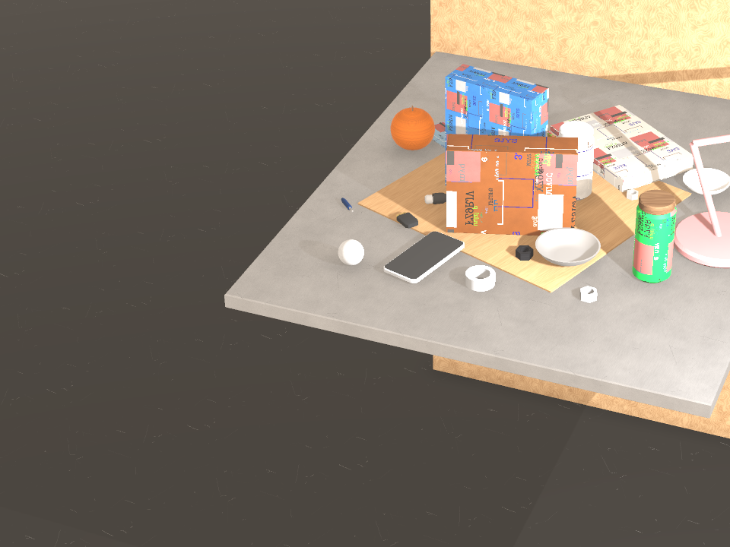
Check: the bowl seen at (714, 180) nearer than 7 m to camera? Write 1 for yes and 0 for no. 1
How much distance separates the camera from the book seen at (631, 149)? Around 3.06 m.
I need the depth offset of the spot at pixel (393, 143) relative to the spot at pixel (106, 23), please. That's about -2.37 m.
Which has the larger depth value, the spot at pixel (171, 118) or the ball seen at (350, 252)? The spot at pixel (171, 118).
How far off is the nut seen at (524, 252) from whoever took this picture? The nut seen at (524, 252) sits about 2.81 m away.
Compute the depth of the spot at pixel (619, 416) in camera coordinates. It's 3.76 m away.
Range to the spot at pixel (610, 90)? Its depth is about 3.31 m.
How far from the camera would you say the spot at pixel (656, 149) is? It's about 3.06 m away.
